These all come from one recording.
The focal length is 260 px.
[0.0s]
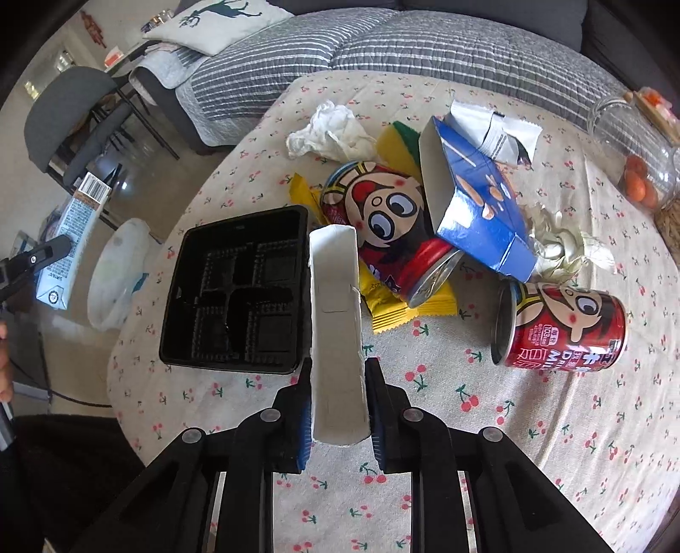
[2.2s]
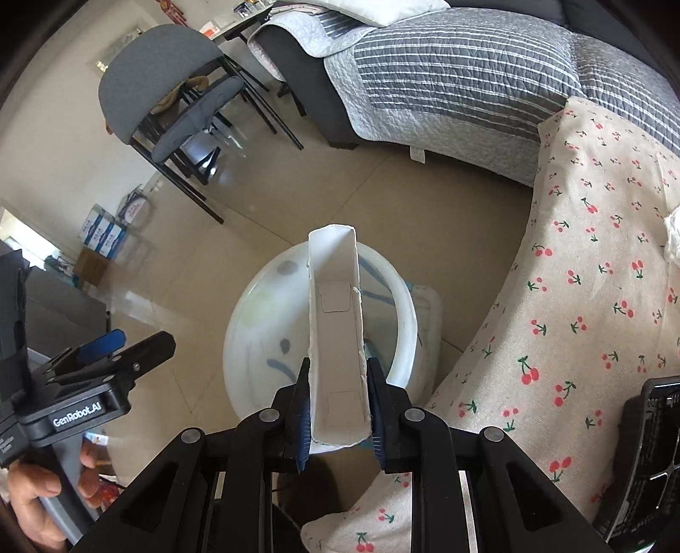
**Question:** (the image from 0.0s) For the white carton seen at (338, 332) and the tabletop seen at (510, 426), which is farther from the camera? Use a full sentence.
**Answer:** Of the white carton seen at (338, 332) and the tabletop seen at (510, 426), the one sitting further away is the tabletop.

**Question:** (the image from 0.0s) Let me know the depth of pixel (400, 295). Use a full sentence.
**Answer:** Relative to the camera, pixel (400, 295) sits at a depth of 13 centimetres.

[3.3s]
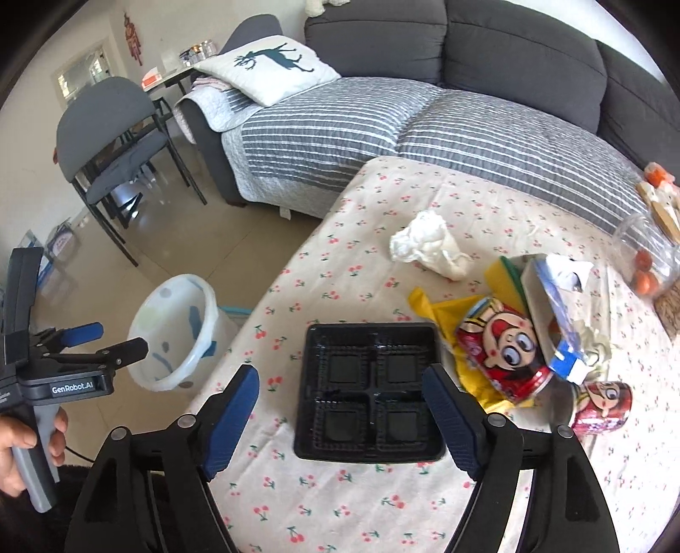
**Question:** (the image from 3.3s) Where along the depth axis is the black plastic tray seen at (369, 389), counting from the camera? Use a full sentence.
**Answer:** Along the camera's viewing axis, the black plastic tray seen at (369, 389) is 22 centimetres out.

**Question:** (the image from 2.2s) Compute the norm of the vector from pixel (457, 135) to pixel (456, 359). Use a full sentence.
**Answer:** The estimated distance from pixel (456, 359) to pixel (457, 135) is 44 centimetres.

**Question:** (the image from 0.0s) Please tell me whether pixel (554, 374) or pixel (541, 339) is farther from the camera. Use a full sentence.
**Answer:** Given pixel (554, 374) and pixel (541, 339), the farther one from the lens is pixel (554, 374).

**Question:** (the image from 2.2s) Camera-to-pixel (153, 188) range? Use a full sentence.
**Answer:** Pixel (153, 188) sits 215 centimetres from the camera.

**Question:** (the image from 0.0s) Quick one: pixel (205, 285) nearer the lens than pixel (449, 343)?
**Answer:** No

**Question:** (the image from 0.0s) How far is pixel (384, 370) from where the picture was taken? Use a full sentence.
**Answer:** Relative to the camera, pixel (384, 370) sits at a depth of 16 centimetres.

